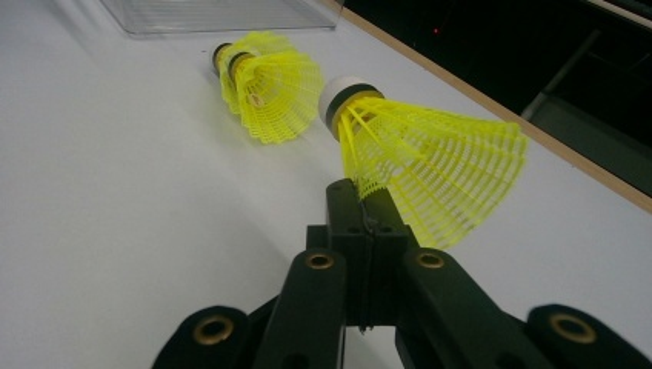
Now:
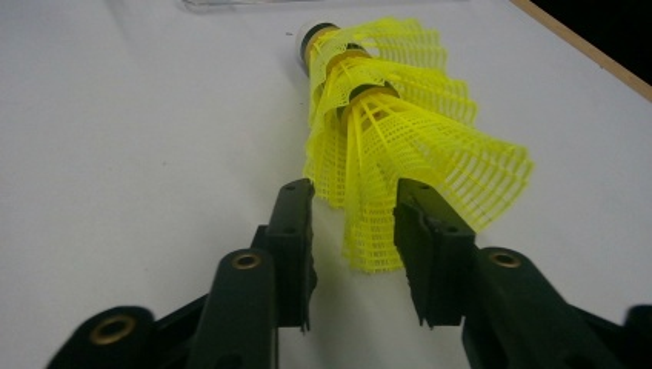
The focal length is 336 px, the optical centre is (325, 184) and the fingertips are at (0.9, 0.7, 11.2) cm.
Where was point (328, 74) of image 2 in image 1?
[230, 73]
